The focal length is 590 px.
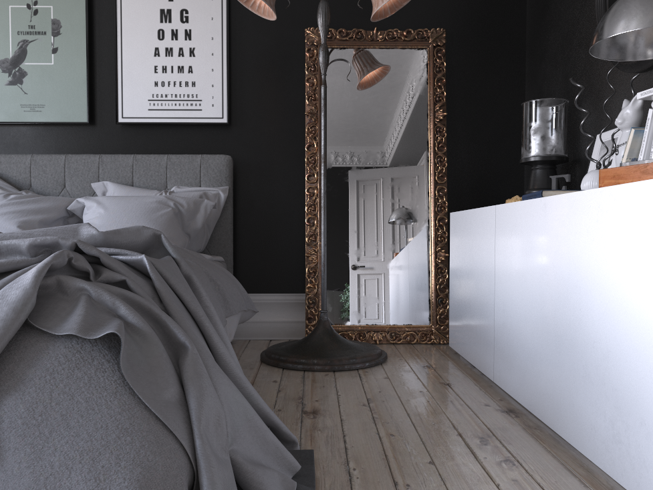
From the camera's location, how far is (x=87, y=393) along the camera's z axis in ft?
4.61

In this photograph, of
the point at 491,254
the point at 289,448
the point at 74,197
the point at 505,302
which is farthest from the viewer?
the point at 74,197

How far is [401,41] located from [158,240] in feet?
9.20

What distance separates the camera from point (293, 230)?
4230mm

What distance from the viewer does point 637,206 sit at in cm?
157

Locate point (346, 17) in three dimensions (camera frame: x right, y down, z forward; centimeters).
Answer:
(14, -161, 422)

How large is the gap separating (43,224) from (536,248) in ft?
9.21

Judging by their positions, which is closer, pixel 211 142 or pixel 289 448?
pixel 289 448

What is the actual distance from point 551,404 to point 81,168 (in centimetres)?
330

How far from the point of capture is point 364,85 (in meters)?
4.17

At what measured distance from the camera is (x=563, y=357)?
203 cm

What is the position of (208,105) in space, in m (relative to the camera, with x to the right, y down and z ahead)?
(-0.83, -0.97, 4.16)

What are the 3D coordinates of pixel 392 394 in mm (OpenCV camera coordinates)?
(309, 697, 2759)

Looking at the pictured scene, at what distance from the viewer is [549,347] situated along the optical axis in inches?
84.7

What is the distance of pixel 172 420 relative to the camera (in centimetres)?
144

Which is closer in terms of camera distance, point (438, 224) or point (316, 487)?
point (316, 487)

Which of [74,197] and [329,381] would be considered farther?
[74,197]

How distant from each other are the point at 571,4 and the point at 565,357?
241cm

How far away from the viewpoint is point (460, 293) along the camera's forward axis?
3.46 meters

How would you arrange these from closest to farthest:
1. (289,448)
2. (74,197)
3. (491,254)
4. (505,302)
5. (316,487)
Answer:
(316,487) → (289,448) → (505,302) → (491,254) → (74,197)

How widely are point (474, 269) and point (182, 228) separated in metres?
1.77

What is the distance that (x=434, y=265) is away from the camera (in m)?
4.06

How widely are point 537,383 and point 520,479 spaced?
1.80ft
